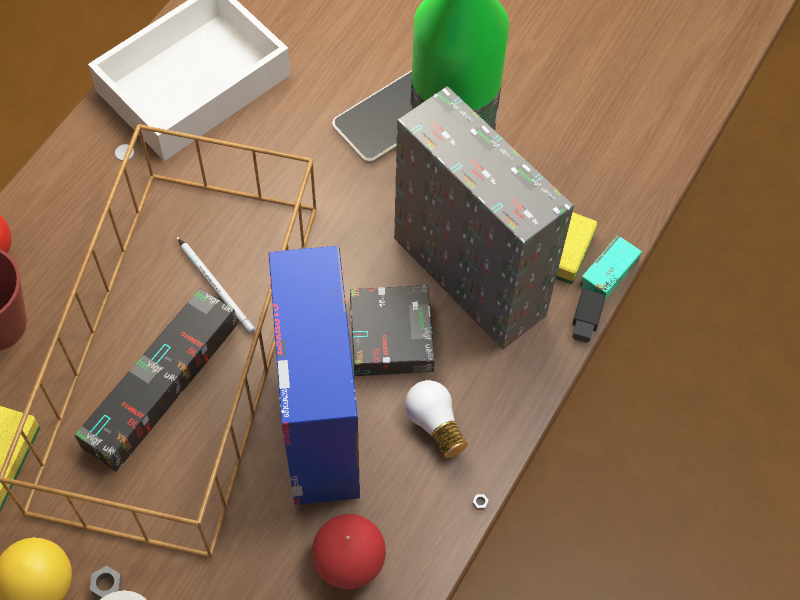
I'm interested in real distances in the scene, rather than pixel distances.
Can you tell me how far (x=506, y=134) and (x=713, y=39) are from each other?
0.278m

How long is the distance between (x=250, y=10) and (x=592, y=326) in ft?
1.807

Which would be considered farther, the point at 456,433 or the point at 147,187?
the point at 147,187

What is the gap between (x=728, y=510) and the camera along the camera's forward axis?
215.0cm

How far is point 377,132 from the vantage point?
1.416 meters

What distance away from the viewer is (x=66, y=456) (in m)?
1.242

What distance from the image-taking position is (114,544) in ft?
3.942

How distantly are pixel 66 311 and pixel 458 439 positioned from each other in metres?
0.383

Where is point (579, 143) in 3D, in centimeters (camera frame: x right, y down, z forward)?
(19.6, -17.1, 142.3)

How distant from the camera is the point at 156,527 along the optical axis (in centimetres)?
121.0

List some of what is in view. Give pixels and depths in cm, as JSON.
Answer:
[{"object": "tray", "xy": [190, 71], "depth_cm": 145.7}]

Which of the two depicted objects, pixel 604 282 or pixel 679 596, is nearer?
pixel 604 282

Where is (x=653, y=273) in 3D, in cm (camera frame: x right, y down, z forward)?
(45.9, -4.8, 236.1)

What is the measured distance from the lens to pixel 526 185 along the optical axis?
1.146 metres

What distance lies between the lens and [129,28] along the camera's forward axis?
260.8cm

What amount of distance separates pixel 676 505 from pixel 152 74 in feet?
3.844

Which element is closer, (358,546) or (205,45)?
(358,546)

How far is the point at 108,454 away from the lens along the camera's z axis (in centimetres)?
120.6
